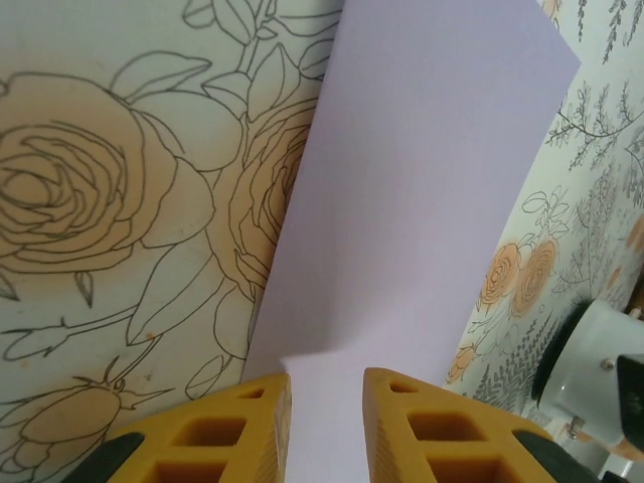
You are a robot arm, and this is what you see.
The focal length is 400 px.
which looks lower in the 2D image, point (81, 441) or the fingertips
point (81, 441)
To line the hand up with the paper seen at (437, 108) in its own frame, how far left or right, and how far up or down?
1.0 inches right / 2.4 inches up
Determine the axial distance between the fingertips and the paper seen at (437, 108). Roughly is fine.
1 inch
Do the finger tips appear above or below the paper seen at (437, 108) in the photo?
below
